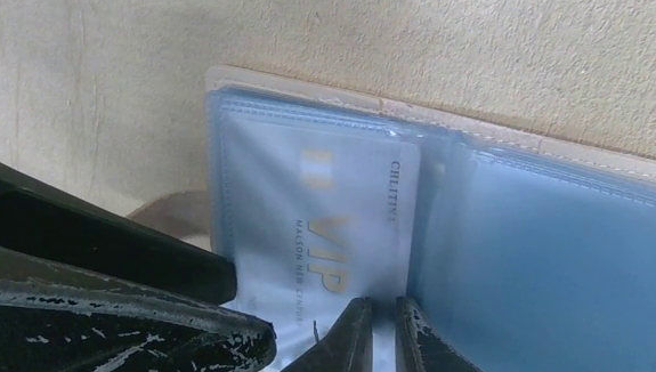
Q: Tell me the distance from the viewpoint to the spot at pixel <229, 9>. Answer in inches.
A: 6.0 in
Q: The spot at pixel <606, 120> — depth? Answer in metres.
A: 0.107 m
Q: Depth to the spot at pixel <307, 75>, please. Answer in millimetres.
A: 145 mm
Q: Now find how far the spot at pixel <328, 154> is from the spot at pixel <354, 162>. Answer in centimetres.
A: 0.7 cm
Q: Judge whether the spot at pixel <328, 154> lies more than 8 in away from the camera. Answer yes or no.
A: No
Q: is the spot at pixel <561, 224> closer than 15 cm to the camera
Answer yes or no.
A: Yes
